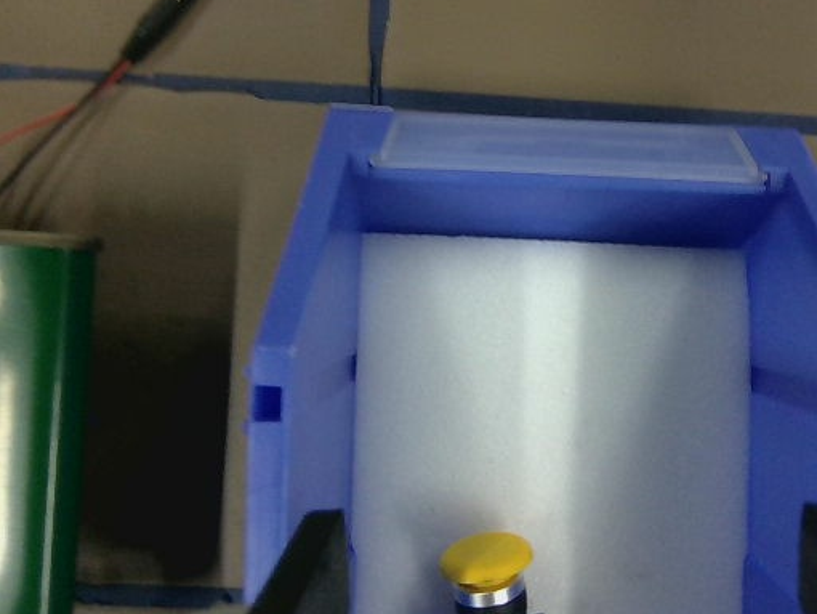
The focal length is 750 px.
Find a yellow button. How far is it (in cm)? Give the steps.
Position in the image: (484, 561)
Endpoints: (441, 562), (529, 562)
Apparent span = 529 - 441 = 88 px
Actual span ≈ 3.6 cm
Distance from the camera = focal length * actual span / apparent span = 750 * 3.6 / 88 = 30.7 cm
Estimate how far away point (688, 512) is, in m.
0.325
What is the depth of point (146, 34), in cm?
35.0
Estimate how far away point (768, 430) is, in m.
0.311
